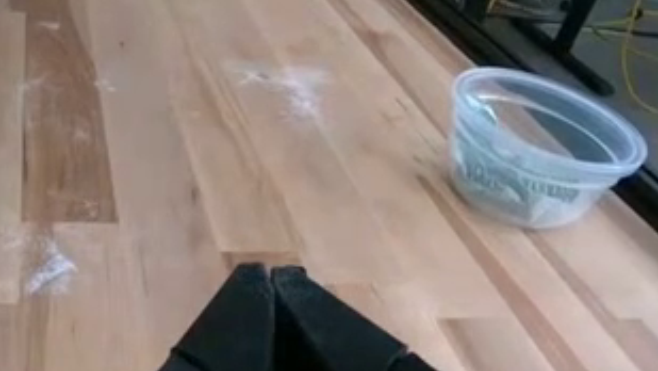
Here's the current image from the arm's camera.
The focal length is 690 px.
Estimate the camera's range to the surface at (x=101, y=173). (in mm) I'd say 335 millimeters.
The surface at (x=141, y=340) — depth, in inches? Close to 10.2 inches.
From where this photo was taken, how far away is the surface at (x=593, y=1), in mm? The depth is 3268 millimeters.
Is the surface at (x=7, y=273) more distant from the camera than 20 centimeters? Yes.
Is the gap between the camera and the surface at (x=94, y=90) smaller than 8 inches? No.
